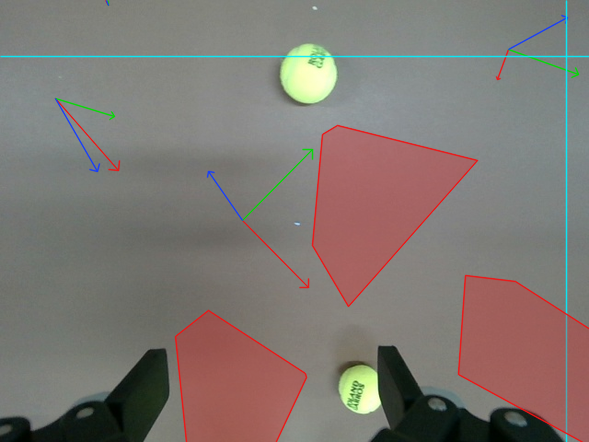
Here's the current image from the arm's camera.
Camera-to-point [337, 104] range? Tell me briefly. 48.0 centimetres or so.
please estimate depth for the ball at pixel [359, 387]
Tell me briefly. It's roughly 52.4 centimetres from the lens.
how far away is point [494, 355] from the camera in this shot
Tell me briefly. About 58.5 centimetres from the camera.
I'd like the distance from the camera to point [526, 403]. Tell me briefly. 61.2 centimetres.
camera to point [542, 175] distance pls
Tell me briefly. It's 51.5 centimetres away.
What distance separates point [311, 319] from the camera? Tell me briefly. Maybe 55.4 centimetres.
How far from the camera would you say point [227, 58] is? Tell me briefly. Around 46.0 centimetres.
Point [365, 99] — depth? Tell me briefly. The depth is 48.0 centimetres.
